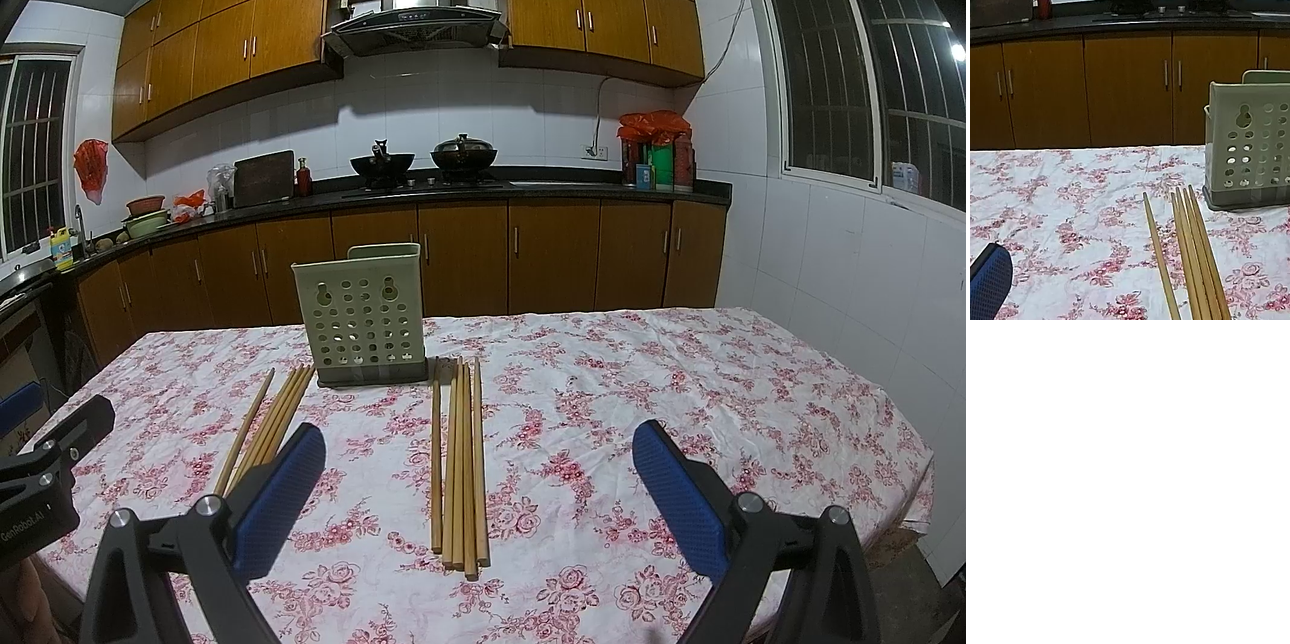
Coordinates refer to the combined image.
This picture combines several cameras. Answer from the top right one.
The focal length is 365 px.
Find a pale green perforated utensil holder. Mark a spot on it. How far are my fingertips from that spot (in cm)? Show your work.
Where the fingertips would meet: pixel (1162, 235), depth ≈ 13.1 cm
Pale green perforated utensil holder: pixel (1264, 141), depth ≈ 37.9 cm
Forward = object depth - fingertip depth = 37.9 - 13.1 = 24.8 cm
Right of the fingertips ≈ 10.9 cm
Down from the fingertips ≈ -3.4 cm
Total distance = √(forward² + right² + down²) = √(24.8² + 10.9² + (-3.4)²) = 27.3 cm
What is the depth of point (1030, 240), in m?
0.352
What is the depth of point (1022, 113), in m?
1.616
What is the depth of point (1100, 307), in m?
0.271
